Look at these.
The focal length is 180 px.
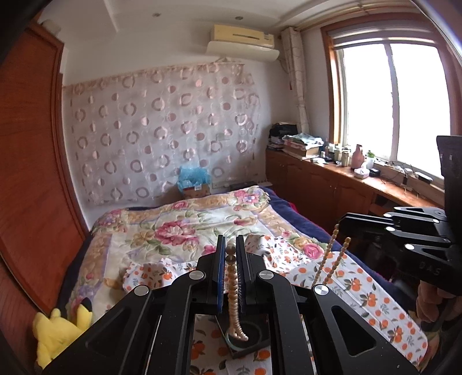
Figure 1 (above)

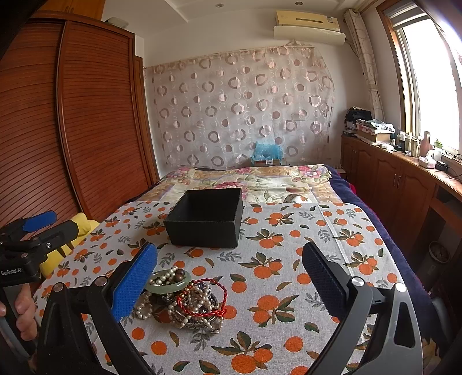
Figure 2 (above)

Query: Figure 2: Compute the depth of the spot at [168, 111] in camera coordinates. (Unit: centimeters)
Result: ~203.8 centimetres
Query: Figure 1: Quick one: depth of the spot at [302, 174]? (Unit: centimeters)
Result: ~172.5 centimetres
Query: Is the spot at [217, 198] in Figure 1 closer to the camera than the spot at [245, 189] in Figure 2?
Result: No
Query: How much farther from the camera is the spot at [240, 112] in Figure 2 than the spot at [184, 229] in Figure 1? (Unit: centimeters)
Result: 86.1 centimetres
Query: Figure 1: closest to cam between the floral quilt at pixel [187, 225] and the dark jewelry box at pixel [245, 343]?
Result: The dark jewelry box
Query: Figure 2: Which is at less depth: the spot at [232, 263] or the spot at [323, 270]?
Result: The spot at [323, 270]
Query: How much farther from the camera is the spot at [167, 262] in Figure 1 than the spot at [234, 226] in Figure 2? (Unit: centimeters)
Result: 40.9 centimetres
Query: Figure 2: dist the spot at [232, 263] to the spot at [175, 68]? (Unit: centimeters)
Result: ~238.9 centimetres
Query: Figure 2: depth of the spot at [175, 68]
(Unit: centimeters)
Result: ~176.9 centimetres
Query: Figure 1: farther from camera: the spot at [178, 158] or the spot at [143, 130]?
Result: The spot at [178, 158]
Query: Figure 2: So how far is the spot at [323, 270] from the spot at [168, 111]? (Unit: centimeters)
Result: ~241.3 centimetres
